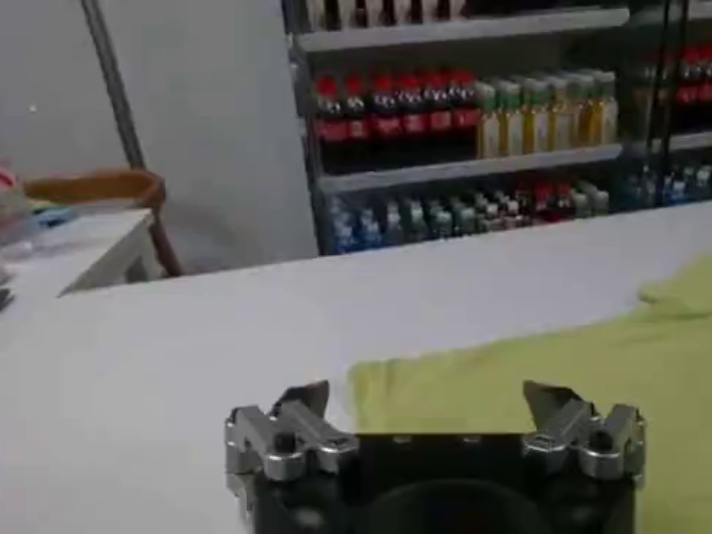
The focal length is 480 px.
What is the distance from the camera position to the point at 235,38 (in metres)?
1.67

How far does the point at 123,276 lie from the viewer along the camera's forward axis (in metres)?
0.97

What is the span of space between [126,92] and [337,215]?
88.3 centimetres

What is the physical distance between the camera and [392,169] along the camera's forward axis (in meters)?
1.30

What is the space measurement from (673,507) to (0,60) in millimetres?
2107

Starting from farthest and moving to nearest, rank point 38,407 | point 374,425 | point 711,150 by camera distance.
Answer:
point 711,150, point 38,407, point 374,425

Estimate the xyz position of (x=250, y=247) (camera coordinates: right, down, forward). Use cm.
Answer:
(-41.7, -7.8, 196.0)

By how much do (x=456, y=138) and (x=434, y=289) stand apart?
0.93 m

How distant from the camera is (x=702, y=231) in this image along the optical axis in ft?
1.83

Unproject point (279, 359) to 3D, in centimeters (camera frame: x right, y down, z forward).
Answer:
(-6.6, 8.0, 42.5)

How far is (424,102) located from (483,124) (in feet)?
0.59

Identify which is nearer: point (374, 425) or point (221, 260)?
point (374, 425)

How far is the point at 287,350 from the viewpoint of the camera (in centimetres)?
43.5

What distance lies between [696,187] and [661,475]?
152.1 centimetres

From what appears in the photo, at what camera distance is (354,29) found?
1175 mm

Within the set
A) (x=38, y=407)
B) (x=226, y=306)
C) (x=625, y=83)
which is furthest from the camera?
(x=625, y=83)

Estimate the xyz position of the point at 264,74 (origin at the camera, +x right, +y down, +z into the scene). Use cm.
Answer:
(-31.5, -67.1, 171.0)

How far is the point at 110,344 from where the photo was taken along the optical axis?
1.595ft

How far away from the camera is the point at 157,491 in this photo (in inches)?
12.09

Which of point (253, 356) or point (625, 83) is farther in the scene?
point (625, 83)

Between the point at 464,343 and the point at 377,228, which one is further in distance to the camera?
the point at 377,228

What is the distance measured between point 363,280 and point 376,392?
203 mm

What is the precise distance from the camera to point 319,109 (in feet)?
4.19
